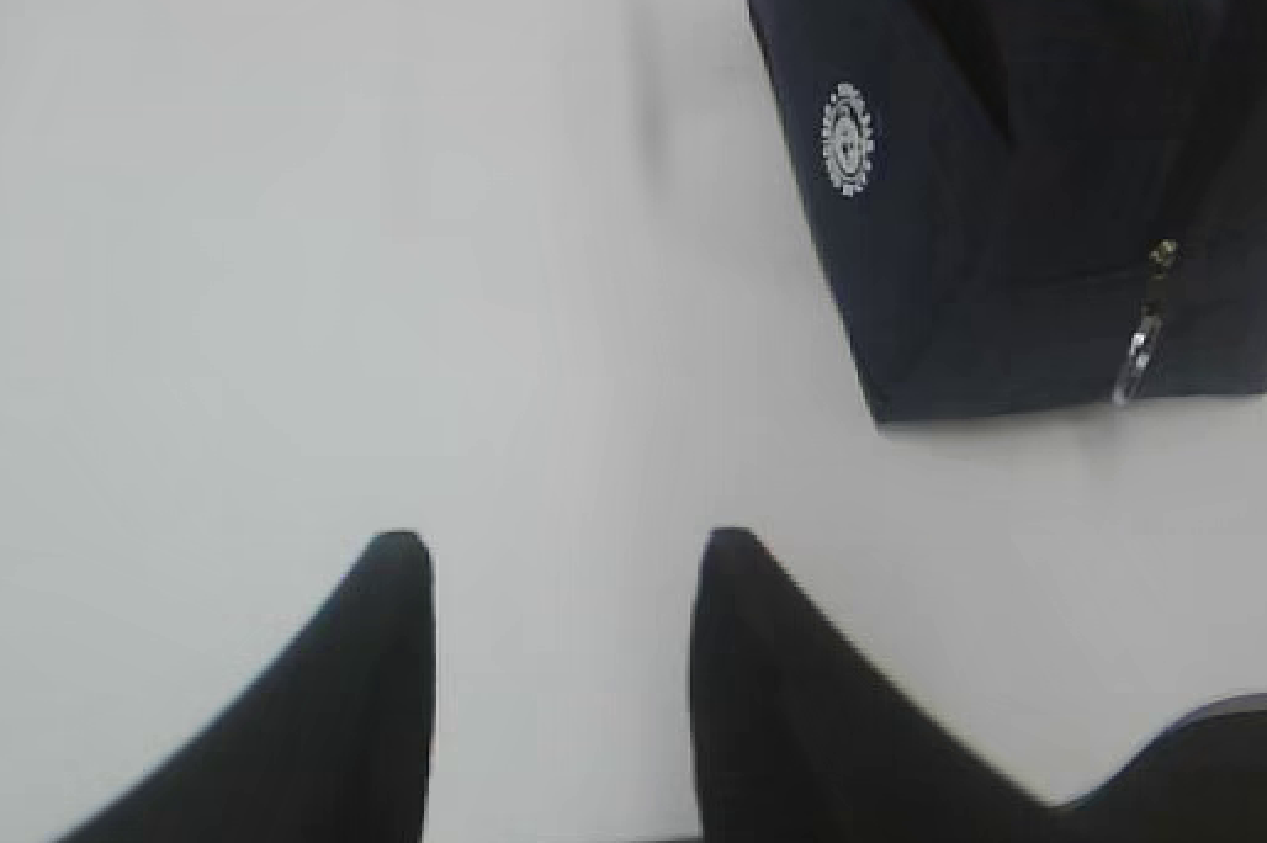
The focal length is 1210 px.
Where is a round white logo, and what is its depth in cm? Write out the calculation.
Location: (846, 122)
Opposite edges: (847, 85), (847, 195)
Apparent size = 195 - 85 = 110 px
Physical size: about 3.5 cm
Distance from the camera = focal length * physical size / apparent size = 1210 * 3.5 / 110 = 38.5 cm
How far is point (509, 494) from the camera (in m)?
0.397
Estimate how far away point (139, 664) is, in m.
0.382
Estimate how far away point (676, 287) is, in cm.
43.4
